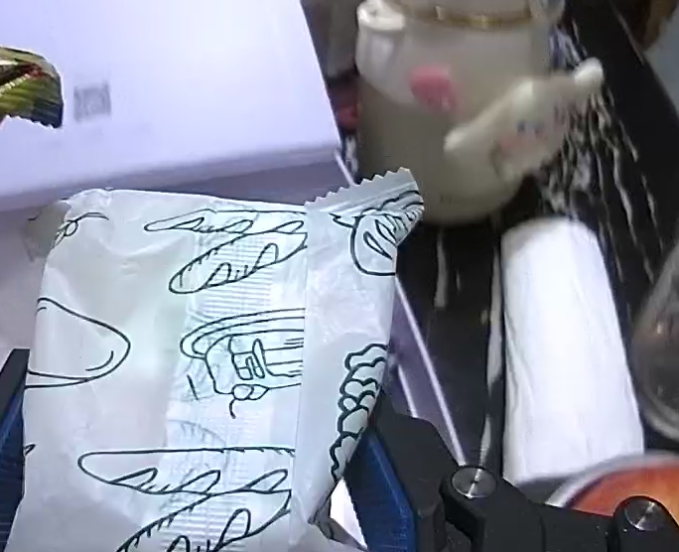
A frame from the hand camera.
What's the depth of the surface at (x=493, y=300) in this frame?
29.2 centimetres.
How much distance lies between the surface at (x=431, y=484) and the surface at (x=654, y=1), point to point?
About 223.4 centimetres, straight-line.
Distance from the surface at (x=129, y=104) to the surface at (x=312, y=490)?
Estimated: 22.8 centimetres.
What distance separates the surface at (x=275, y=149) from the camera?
Depth: 26.5 centimetres.
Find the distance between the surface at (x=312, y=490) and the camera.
8.4 centimetres from the camera.
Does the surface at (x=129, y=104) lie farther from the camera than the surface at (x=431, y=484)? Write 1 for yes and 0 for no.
1
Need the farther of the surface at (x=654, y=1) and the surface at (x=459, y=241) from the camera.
Looks like the surface at (x=654, y=1).
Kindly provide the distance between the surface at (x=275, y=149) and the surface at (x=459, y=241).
approx 11.1 centimetres
